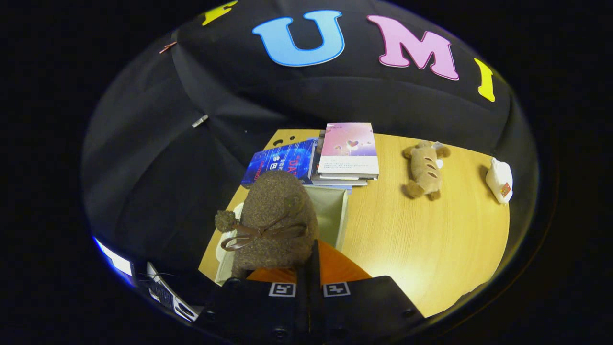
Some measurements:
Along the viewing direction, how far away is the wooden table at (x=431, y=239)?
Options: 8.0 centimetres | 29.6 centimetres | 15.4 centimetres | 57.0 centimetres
29.6 centimetres
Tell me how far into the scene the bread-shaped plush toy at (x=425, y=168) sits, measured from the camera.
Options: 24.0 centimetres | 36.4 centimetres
36.4 centimetres
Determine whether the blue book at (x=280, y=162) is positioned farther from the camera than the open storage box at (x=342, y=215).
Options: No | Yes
Yes
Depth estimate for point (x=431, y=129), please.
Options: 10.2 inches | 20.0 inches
20.0 inches
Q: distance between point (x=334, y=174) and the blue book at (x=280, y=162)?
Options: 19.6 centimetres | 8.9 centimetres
19.6 centimetres
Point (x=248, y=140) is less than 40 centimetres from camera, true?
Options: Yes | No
No
